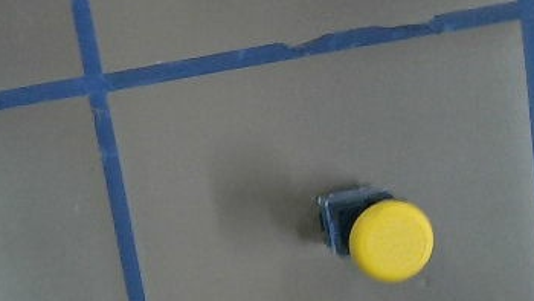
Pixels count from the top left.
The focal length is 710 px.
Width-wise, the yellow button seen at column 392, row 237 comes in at 3.8 cm.
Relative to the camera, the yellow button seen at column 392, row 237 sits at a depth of 32.8 cm.
